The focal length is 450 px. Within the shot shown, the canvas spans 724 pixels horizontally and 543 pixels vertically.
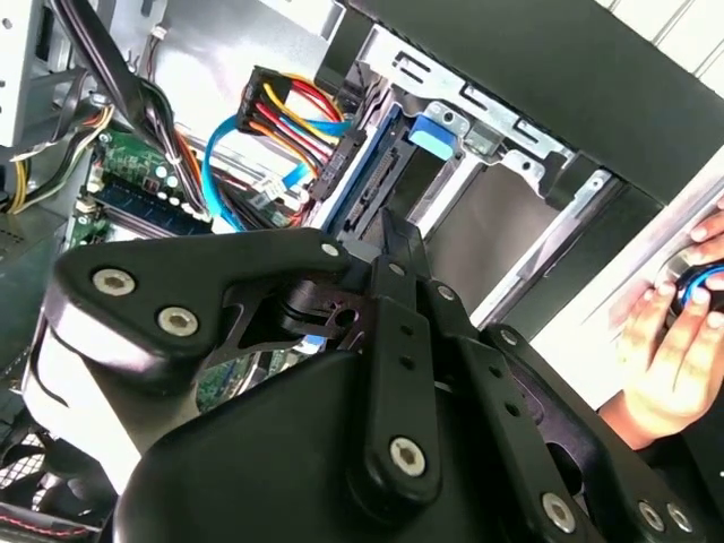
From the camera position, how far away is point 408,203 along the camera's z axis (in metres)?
0.18

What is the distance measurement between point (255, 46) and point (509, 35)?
21.1 cm

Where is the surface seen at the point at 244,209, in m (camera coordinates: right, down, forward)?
(-0.072, -0.037, 0.279)

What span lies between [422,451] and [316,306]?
5.2 centimetres

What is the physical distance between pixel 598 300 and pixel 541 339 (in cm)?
6.2

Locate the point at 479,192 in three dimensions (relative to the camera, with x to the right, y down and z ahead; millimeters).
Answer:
(81, -52, 305)

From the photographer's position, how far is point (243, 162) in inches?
12.98

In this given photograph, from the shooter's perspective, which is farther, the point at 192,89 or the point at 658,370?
the point at 658,370

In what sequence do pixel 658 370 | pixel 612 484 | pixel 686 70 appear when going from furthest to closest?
pixel 658 370 > pixel 686 70 > pixel 612 484

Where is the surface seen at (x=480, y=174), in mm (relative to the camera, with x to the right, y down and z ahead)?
(85, -67, 318)

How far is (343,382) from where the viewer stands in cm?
8.1

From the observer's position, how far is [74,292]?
0.212ft

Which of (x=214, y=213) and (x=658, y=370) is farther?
(x=658, y=370)

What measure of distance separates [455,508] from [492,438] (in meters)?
0.01

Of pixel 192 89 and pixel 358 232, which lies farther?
pixel 192 89

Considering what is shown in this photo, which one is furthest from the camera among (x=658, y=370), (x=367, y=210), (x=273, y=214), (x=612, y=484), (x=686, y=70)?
(x=658, y=370)

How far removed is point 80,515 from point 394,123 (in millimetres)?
359

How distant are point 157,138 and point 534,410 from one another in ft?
0.78

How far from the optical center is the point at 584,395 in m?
0.46

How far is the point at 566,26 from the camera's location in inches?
5.15

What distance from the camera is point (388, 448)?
2.49 inches

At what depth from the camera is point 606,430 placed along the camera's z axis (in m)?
0.10

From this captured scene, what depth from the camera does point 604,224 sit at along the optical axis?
0.16m
